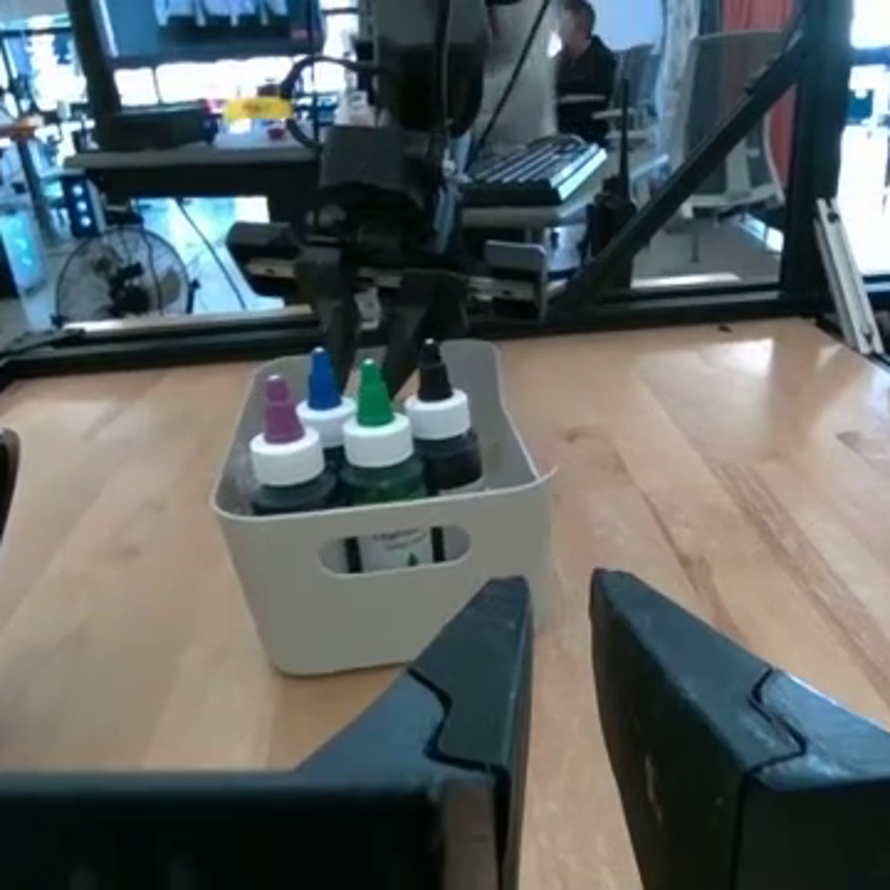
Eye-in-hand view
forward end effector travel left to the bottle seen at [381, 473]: 20.1 cm.
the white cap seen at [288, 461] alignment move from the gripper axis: Left: 8.4 cm, down: 5.2 cm.
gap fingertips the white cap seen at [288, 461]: 21.6 cm.
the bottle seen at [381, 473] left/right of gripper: Left.
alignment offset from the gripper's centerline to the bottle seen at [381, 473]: Left: 4.9 cm, down: 6.0 cm.
